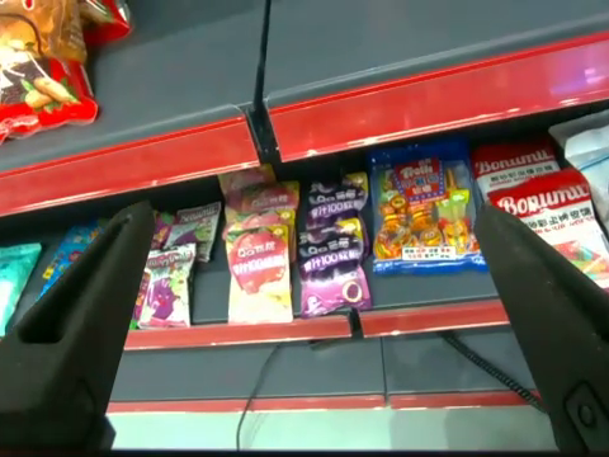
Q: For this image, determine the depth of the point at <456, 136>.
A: roughly 72.3 cm
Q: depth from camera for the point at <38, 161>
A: roughly 36.1 cm
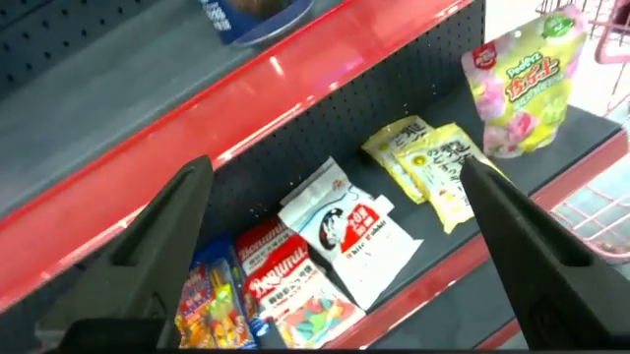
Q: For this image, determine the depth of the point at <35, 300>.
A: roughly 60.8 cm
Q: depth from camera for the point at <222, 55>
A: roughly 19.4 cm
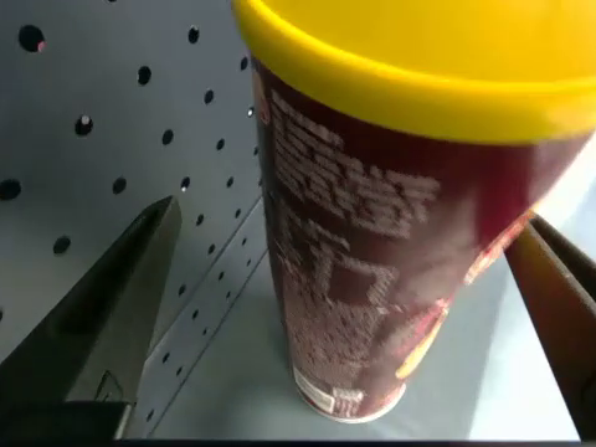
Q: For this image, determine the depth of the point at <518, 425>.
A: roughly 20.8 cm
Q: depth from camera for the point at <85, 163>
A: roughly 12.1 cm
